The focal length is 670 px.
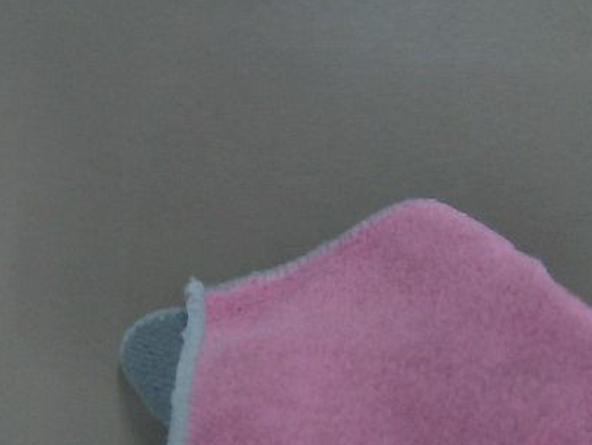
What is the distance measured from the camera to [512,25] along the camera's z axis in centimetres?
23.7

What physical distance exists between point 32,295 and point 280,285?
9.1 centimetres

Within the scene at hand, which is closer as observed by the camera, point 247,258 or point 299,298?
point 299,298

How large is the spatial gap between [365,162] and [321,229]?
0.091ft

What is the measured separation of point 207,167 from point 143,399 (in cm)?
8.2

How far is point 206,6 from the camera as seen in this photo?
235mm

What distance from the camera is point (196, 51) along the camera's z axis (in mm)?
234

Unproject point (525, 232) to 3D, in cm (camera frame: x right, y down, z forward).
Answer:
(7.9, 0.4, 23.4)

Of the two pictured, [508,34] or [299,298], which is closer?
[299,298]

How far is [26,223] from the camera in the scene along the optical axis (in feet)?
0.759

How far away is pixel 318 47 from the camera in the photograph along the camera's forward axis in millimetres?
235

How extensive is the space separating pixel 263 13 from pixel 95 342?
128 millimetres

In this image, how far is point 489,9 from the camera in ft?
0.776

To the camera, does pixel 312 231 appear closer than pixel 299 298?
No

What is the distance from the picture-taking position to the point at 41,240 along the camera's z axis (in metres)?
0.231

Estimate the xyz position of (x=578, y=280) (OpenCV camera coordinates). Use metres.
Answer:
(0.097, 0.020, 0.234)

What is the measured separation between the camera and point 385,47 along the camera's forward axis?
9.28 inches

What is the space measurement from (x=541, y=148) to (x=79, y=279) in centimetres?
16.6

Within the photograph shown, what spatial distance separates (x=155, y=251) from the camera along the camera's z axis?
0.760 feet

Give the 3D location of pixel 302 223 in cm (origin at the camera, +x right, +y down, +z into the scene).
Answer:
(0.2, 0.1, 23.3)

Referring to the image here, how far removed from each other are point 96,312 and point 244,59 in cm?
10.2
